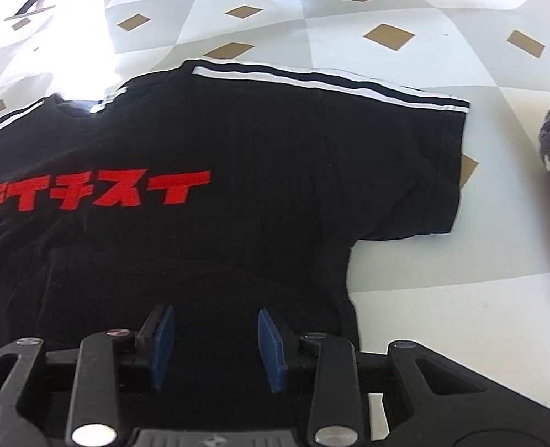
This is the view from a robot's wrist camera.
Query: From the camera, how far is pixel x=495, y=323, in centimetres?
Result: 20.6 cm.
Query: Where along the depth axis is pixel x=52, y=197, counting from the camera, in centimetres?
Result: 28.9 cm.
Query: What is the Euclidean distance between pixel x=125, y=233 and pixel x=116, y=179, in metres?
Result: 0.052 m.
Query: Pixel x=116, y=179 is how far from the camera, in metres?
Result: 0.294 m.
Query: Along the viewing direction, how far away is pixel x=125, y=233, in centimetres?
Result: 26.6 cm.
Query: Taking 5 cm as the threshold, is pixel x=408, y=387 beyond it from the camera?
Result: Yes.
